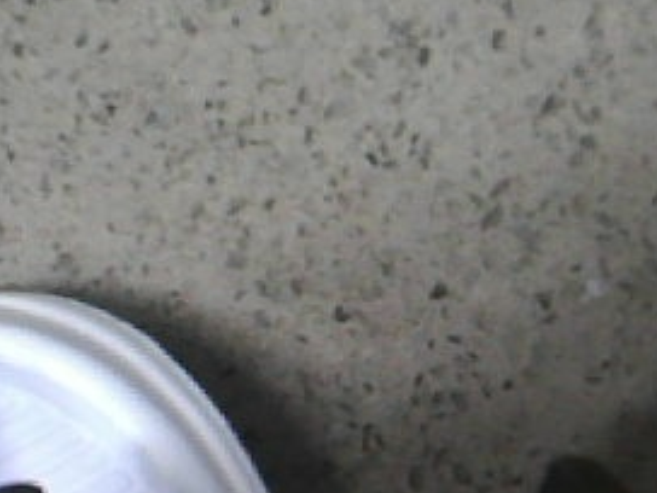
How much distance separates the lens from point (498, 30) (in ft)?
0.539

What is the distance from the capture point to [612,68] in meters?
0.157

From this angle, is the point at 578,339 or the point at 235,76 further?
the point at 235,76

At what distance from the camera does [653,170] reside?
0.496 feet

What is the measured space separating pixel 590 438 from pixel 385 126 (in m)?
0.052

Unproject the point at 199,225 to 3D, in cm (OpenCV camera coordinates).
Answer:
(-1.9, -0.3, 17.5)

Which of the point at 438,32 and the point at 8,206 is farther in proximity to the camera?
the point at 8,206

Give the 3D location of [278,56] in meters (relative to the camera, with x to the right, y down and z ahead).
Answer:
(-0.007, -0.028, 0.177)

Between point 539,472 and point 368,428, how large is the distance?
23mm

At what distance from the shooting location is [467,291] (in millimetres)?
156

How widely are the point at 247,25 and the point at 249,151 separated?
2.1 centimetres

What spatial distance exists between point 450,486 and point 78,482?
0.155 feet

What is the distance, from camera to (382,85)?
169 millimetres

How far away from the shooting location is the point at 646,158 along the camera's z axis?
15.2cm

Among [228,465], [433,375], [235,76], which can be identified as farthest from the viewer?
[235,76]

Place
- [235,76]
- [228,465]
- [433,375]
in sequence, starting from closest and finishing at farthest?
[228,465] → [433,375] → [235,76]

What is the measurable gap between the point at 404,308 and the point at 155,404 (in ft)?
0.124

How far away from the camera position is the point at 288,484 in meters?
0.159

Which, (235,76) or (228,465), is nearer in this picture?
(228,465)

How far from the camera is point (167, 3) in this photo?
0.187m

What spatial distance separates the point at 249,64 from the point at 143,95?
0.019 metres

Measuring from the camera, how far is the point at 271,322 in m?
0.166

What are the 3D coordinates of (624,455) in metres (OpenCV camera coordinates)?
(0.035, 0.025, 0.144)
